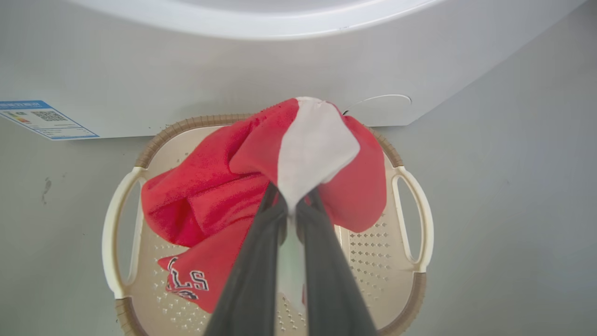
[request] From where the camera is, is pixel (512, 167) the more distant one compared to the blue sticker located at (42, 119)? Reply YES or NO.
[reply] YES.
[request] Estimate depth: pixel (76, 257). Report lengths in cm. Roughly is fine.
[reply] 31 centimetres.
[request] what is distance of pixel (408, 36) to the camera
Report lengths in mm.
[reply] 212 millimetres.
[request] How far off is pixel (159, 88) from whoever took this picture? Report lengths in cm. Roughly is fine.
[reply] 26 centimetres.
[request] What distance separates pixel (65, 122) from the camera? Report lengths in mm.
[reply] 304 millimetres.
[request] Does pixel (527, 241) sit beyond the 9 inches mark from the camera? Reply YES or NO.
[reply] YES.
